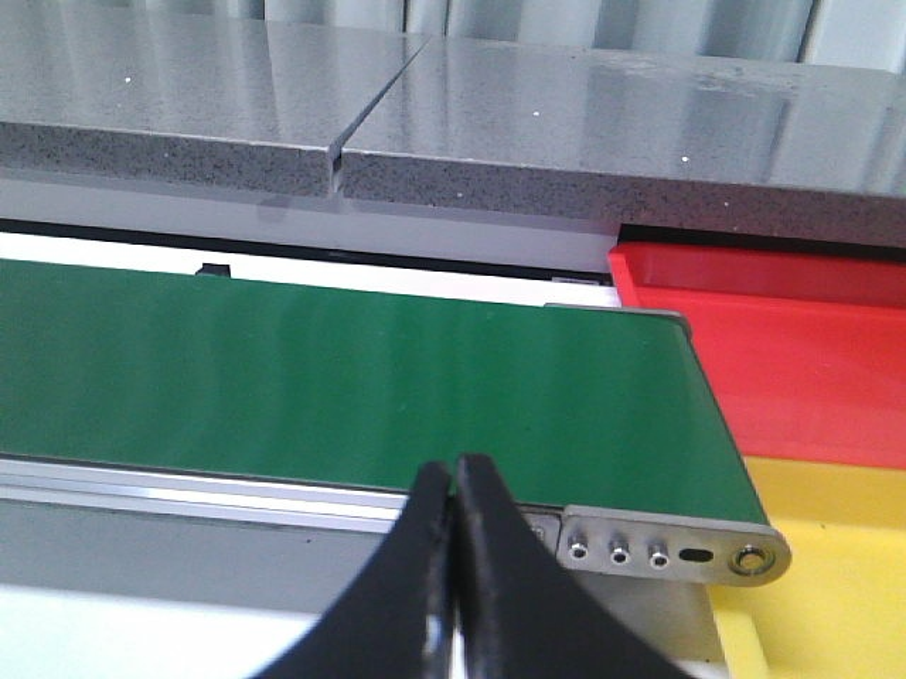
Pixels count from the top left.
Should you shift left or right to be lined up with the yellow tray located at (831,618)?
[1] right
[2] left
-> 1
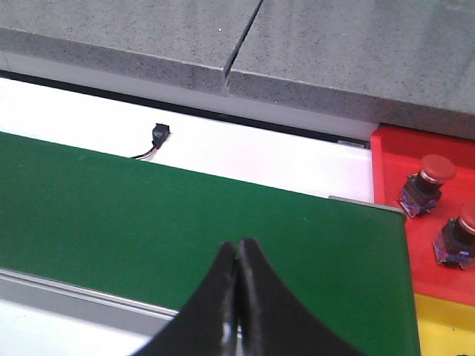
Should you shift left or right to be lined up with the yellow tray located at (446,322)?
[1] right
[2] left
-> 1
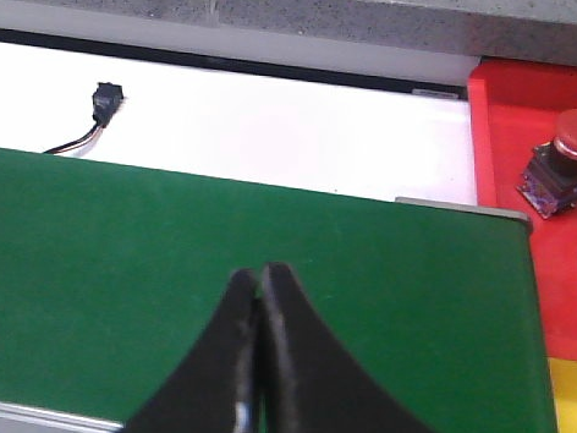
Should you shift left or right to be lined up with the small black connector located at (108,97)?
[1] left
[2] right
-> 1
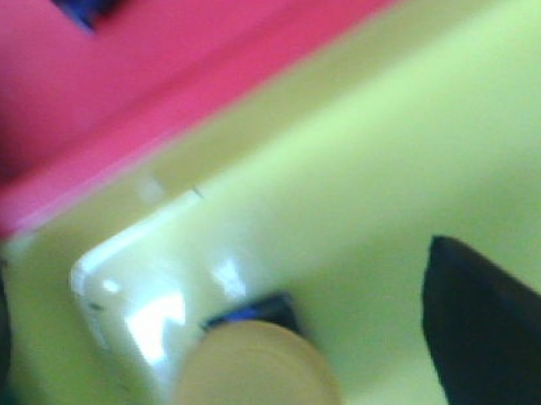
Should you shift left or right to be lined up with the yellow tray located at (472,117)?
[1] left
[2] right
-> 2
